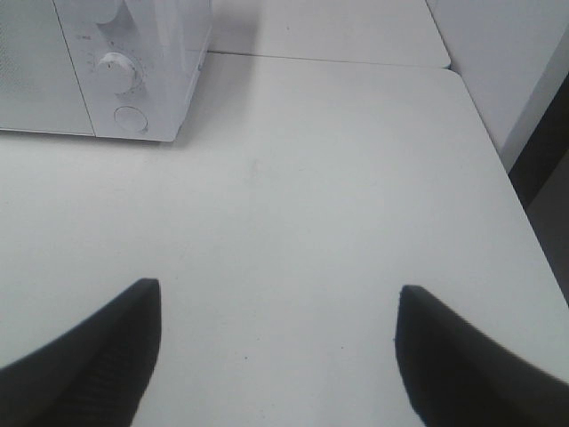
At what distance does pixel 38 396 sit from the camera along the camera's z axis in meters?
0.064

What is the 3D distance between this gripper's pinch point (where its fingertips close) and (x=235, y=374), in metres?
0.256

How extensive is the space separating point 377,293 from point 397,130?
253mm

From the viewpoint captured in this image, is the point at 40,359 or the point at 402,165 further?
the point at 402,165

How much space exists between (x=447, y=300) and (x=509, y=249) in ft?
0.326

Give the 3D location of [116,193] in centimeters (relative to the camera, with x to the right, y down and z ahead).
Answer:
(-18.1, -0.4, 47.9)

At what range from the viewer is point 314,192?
492mm

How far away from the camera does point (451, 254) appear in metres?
0.442

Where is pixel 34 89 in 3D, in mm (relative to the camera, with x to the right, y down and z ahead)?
(-266, -115, 477)

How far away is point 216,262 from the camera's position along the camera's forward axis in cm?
42.2

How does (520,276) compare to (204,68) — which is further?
(204,68)

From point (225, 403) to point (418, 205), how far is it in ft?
0.932

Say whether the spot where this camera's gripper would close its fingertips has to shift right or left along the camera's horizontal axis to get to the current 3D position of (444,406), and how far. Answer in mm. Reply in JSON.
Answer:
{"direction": "right", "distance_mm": 34}

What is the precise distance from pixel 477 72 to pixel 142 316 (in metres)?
0.651

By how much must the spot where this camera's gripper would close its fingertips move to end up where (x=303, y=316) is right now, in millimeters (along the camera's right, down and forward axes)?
(16, 72, 267)

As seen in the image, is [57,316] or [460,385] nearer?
[460,385]

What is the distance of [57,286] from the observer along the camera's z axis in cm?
39.6

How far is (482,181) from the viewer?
52.0 cm

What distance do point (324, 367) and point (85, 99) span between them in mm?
367

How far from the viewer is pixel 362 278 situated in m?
0.417

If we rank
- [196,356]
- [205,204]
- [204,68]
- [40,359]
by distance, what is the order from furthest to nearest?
[204,68] > [205,204] > [196,356] > [40,359]

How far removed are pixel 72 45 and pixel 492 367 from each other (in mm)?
470

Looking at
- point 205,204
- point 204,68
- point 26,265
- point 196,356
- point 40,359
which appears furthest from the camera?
point 204,68

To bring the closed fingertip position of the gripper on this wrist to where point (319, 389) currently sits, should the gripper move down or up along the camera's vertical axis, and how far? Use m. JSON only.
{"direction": "down", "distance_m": 0.116}

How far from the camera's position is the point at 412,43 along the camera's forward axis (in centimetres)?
74.2

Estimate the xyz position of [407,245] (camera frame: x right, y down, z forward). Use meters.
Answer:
(0.123, 0.048, 0.446)

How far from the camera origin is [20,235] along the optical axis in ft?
1.425
